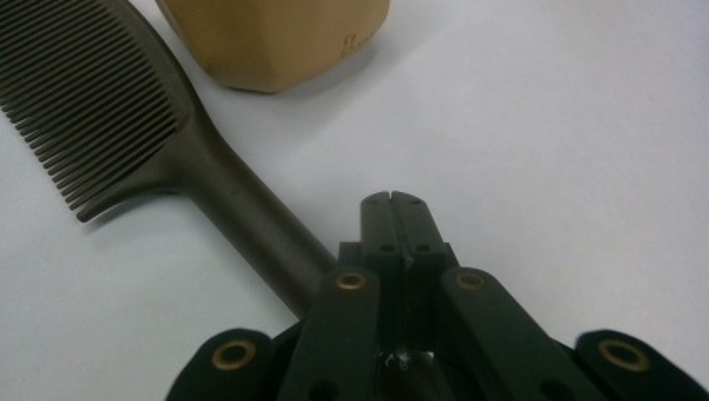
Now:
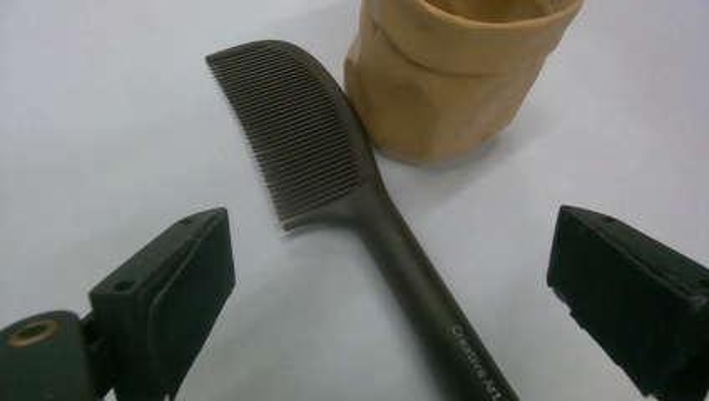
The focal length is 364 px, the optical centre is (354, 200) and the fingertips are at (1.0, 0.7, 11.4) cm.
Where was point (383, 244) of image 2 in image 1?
[218, 204]
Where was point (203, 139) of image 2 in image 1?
out of view
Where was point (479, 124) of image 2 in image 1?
[327, 24]
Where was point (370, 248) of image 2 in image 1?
[206, 210]
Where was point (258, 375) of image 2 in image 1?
out of view
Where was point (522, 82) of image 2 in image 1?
out of view
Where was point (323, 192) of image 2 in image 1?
[127, 156]
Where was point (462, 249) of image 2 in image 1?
[339, 188]
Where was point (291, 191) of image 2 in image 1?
[81, 165]
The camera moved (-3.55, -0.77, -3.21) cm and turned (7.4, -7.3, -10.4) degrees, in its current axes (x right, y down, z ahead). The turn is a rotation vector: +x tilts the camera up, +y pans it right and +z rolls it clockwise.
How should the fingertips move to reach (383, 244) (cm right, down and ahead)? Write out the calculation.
Match in image 1: (218, 204)
Lens distortion: small
With the camera's turn undone = (218, 204) rotated by (-7.4, 7.3, 10.4) degrees = (265, 230)
Parallax in x = 265 − 383 = -118 px
Pixels from centre = 265 − 354 = -89 px
Depth = (focal length × move right − pixels from centre × move ahead) ÷ parallax = (364 × (-3.55) − (-89) × (-3.21)) ÷ (-118) = (-1292.2 − 285.69) ÷ (-118) = -1577.89 ÷ (-118) = 13.4 cm
Right of the camera = (x − centre x) × depth ÷ focal length = (383 − 354) × 13.4 ÷ 364 = 1.1 cm
Down from the camera = (y − centre y) × depth ÷ focal length = (244 − 200) × 13.4 ÷ 364 = 1.6 cm
Offset = (right, down, depth) − fingertips = (1.1, 1.6, 13.4) − (1.0, 0.7, 11.4) = (0.1, 0.9, 2.0) cm
Would closing now pinch that exact spot? no
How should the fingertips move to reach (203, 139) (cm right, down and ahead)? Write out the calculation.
Match in image 1: out of view, so can't triangulate
Estimated depth ≈ 16.2 cm
Right of the camera = (x − centre x) × depth ÷ focal length = (203 − 354) × 16.2 ÷ 364 = -6.7 cm
Down from the camera = (y − centre y) × depth ÷ focal length = (139 − 200) × 16.2 ÷ 364 = -2.7 cm
Offset = (right, down, depth) − fingertips = (-6.7, -2.7, 16.2) − (1.0, 0.7, 11.4) = (-7.7, -3.4, 4.8) cm
Would closing now pinch that exact spot? no
